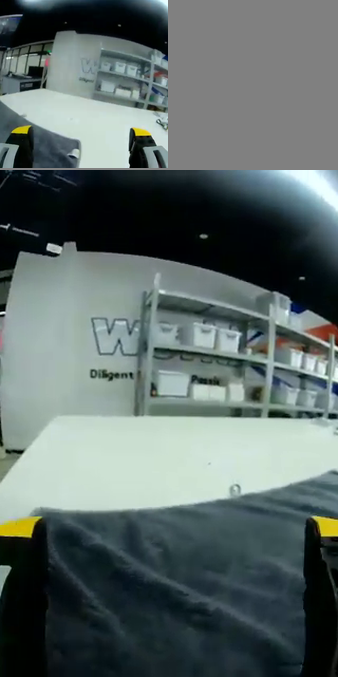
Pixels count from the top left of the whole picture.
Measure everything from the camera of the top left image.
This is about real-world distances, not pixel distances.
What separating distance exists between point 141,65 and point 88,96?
2068 millimetres

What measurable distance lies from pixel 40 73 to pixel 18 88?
1568mm

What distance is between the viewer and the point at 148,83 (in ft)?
7.583

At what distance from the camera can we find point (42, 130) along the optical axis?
30.1 centimetres

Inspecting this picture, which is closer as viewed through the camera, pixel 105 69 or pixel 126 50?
pixel 105 69

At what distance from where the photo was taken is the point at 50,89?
9.588ft

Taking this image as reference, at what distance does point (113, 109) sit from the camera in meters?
0.785

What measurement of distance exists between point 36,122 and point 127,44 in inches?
123.23

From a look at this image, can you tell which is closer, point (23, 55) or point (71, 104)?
point (71, 104)

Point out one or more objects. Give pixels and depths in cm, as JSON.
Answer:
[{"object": "small white tag", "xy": [74, 153], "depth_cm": 20.8}]

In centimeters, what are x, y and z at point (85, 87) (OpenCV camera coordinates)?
(5.3, 11.7, 274.7)

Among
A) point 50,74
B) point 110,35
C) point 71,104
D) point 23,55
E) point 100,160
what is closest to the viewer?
point 100,160

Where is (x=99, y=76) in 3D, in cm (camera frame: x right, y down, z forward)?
(48.2, -23.0, 265.8)

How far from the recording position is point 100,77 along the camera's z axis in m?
2.651

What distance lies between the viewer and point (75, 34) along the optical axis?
2.679 m

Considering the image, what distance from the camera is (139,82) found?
239.2 centimetres

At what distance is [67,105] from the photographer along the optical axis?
0.694 m

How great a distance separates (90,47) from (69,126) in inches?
107.08
